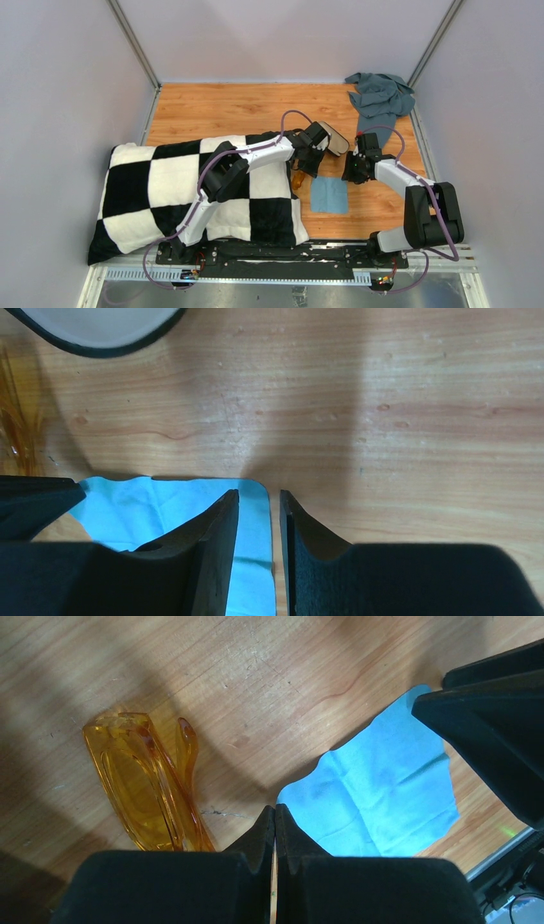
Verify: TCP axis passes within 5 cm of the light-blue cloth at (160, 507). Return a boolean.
False
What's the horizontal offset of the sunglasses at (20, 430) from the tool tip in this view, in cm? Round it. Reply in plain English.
Measured sideways from the fingers, the position of the sunglasses at (20, 430) is 14 cm to the left.
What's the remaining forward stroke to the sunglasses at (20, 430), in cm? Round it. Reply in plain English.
The forward offset of the sunglasses at (20, 430) from the gripper's fingertips along the gripper's pointing direction is 4 cm.
